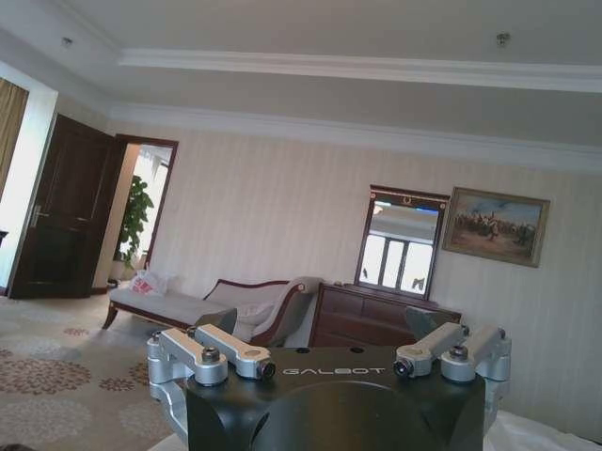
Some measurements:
Prompt: What's the camera's distance to the spot at [452, 261], in metres? Answer in a sentence.
Response: Measured from the camera, the spot at [452, 261] is 3.48 metres away.

Prompt: What depth would a depth sensor at the camera report for the spot at [360, 128], in metres? Answer in a sentence.
Response: Measured from the camera, the spot at [360, 128] is 3.86 metres away.

Prompt: distance the spot at [579, 390] and the spot at [452, 261]
Give it in metres. Answer in a sentence.
Response: The distance separating the spot at [579, 390] and the spot at [452, 261] is roughly 1.46 metres.

Prompt: Guess how far the spot at [397, 339] is from the lens. Give it in metres. Answer in a sentence.
Response: From where the picture was taken, the spot at [397, 339] is about 3.04 metres away.

Prompt: Which is nearest the camera out of the spot at [493, 209] and the spot at [403, 67]? Answer in a sentence.
Response: From the camera's viewpoint, the closer of the spot at [493, 209] and the spot at [403, 67] is the spot at [403, 67].

Prompt: How far off is the spot at [579, 390] from whoever took this picture, in metres? Answer in a sentence.
Response: The spot at [579, 390] is at a depth of 3.09 metres.

Prompt: Depth reading at the spot at [403, 207], in metres? Answer in a sentence.
Response: In this image, the depth of the spot at [403, 207] is roughly 3.61 metres.

Prompt: What is the distance between the spot at [403, 67] and the spot at [403, 207], measured point to point, in metres? Answer in a sentence.
Response: The distance separating the spot at [403, 67] and the spot at [403, 207] is roughly 1.32 metres.

